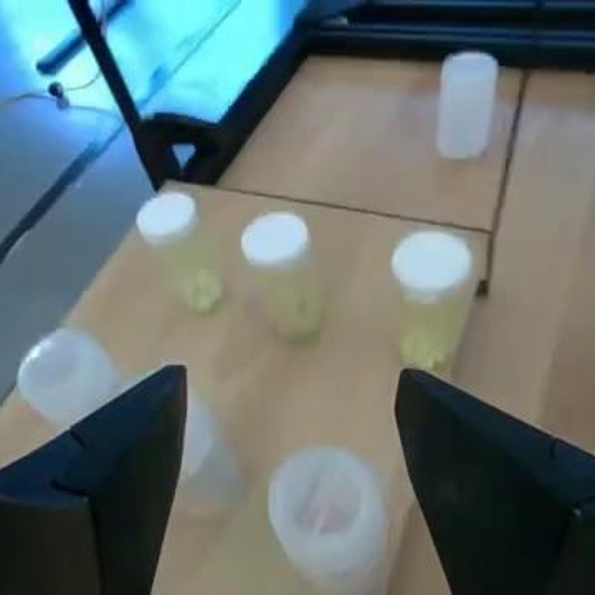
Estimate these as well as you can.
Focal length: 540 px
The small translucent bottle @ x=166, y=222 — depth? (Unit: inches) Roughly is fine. 9 in
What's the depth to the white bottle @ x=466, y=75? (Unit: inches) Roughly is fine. 13 in
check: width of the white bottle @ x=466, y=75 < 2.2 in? yes
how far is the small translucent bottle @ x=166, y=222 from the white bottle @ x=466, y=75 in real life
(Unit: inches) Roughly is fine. 9 in
